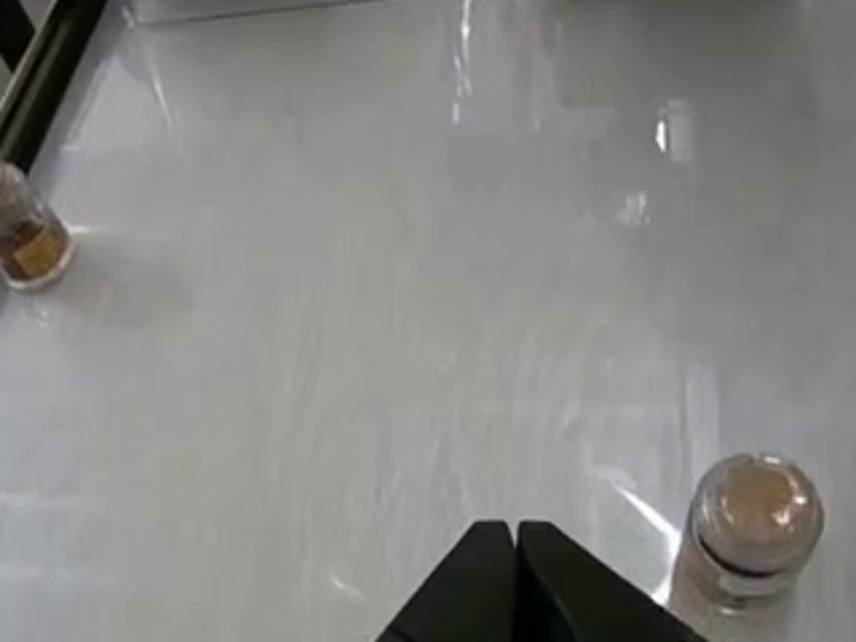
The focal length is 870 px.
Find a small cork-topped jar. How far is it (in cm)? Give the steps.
Location: (758, 512)
Edges: (693, 503), (805, 560)
Size in pixels = √((805 − 693)² + (560 − 503)²) = 126 px
Actual size ≈ 3.7 cm
Distance from the camera = focal length × actual size ÷ size in pixels = 870 × 3.7 ÷ 126 = 25.5 cm
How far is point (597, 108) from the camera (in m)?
0.440
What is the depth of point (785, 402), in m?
0.344
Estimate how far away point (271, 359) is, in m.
0.391
